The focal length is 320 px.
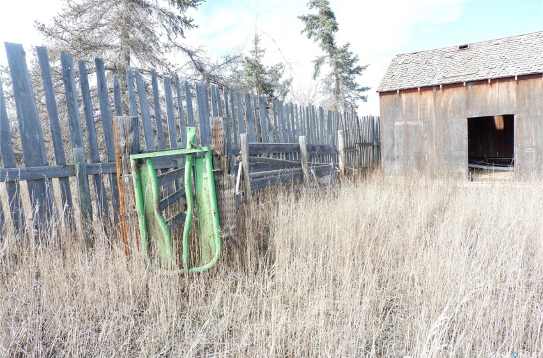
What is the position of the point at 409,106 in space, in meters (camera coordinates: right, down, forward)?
(4.38, -2.31, 10.28)

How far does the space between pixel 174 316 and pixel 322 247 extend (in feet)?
5.80

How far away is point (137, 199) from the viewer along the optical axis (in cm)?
289

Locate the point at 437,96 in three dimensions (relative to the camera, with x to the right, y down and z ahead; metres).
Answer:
(5.05, -2.51, 9.80)

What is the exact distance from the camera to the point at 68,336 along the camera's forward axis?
88.3 inches

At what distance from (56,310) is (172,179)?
1465 millimetres

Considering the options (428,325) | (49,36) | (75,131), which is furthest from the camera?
(49,36)

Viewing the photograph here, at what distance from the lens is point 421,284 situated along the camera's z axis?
3.06m

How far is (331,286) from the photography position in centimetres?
282

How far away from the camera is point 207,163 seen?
2.98 m

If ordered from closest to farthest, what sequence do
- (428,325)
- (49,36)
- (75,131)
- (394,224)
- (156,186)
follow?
1. (428,325)
2. (156,186)
3. (75,131)
4. (394,224)
5. (49,36)

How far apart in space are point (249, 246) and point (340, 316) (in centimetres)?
117

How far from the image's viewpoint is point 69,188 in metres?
3.71

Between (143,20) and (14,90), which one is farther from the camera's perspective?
(143,20)

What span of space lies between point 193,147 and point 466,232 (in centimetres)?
395

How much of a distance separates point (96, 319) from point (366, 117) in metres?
12.8

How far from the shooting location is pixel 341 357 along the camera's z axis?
2.11 metres

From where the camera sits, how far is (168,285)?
2.78m

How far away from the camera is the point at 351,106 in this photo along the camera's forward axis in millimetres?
24719

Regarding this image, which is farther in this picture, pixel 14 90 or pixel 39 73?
pixel 39 73

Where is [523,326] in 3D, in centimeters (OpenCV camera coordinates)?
(177, 104, 227)

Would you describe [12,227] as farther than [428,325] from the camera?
Yes

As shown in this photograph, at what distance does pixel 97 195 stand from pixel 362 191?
4874 mm
